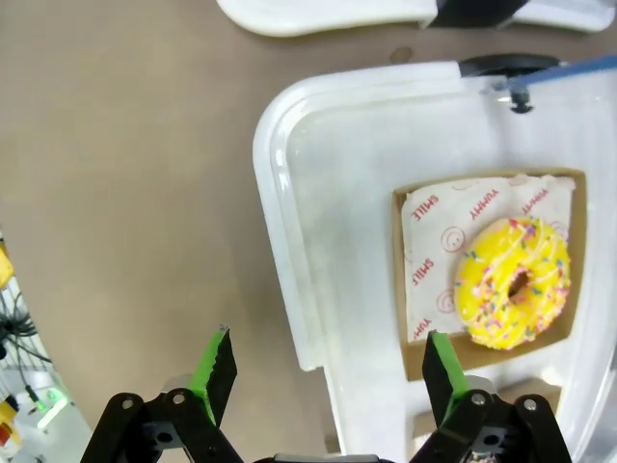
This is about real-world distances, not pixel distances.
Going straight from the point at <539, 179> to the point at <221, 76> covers 22.5 cm.
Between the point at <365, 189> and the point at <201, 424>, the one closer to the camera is the point at <201, 424>.
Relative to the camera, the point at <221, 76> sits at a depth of 20.2 cm.
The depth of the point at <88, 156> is 21.4 cm.
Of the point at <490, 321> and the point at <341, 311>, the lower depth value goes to the point at <490, 321>.
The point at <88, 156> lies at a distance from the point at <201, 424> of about 21.7 cm.
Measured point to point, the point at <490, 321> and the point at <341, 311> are 10.2 cm apart.
